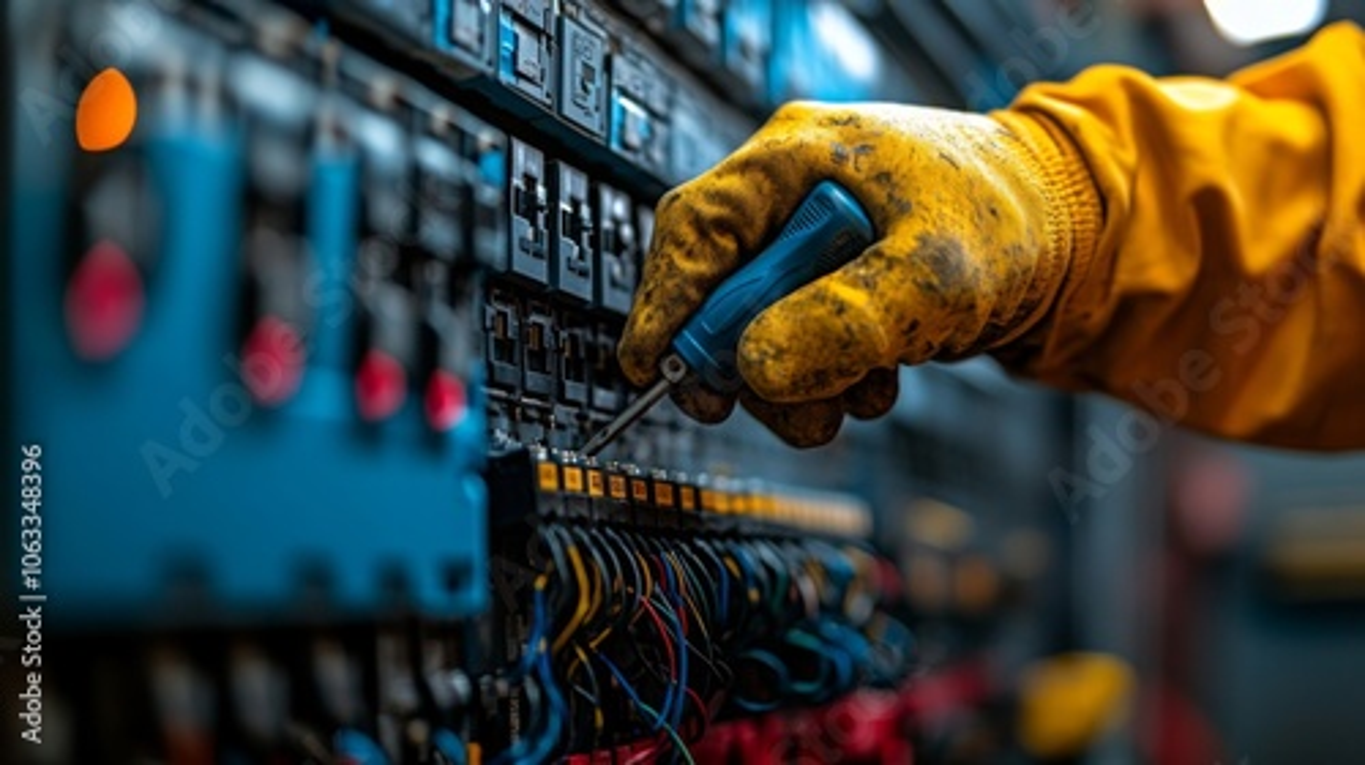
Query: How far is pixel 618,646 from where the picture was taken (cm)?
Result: 79.9 centimetres
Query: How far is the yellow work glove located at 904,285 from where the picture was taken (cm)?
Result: 74.9 centimetres
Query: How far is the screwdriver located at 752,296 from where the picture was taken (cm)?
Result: 76.3 centimetres
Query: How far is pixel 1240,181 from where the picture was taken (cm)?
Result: 91.7 centimetres
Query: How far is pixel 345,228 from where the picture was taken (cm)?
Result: 74.1 centimetres
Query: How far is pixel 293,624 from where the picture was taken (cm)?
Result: 71.0 centimetres
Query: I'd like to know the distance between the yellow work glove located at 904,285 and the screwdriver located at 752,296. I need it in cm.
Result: 5.1 centimetres
